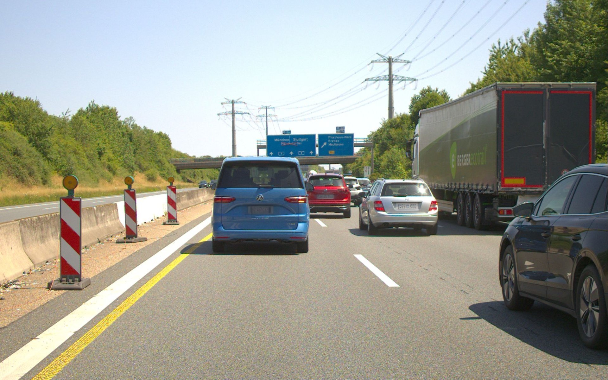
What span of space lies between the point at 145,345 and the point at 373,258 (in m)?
10.5

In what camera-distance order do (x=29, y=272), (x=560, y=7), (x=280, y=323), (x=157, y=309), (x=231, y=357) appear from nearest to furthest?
1. (x=231, y=357)
2. (x=280, y=323)
3. (x=157, y=309)
4. (x=29, y=272)
5. (x=560, y=7)

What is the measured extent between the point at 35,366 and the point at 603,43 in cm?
6171

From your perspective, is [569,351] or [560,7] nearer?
[569,351]

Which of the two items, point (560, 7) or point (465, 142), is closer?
point (465, 142)

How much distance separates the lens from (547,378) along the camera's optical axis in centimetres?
814

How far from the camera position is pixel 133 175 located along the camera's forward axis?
24365 millimetres

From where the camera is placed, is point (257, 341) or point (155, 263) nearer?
point (257, 341)

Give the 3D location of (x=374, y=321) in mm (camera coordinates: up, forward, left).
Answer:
(-1385, 11145, -740)

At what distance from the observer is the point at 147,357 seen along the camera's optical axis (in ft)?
29.6

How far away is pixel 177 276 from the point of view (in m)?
15.9

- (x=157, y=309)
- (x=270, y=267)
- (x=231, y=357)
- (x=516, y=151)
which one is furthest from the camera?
(x=516, y=151)

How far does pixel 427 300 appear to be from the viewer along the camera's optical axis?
13053 millimetres

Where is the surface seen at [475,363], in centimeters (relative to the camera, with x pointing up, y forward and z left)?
(-142, 876, -140)

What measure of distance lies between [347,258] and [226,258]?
7.11 ft

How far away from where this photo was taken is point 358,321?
1124 cm

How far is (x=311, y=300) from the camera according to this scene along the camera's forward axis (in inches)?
513

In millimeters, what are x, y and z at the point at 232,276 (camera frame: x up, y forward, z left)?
(-1318, 15849, 1015)

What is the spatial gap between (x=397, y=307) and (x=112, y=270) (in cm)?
602

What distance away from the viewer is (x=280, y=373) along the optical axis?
27.6 feet

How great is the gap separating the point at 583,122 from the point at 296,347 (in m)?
19.3

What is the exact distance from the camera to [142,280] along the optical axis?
15.2m

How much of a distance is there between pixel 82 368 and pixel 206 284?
6.41 metres
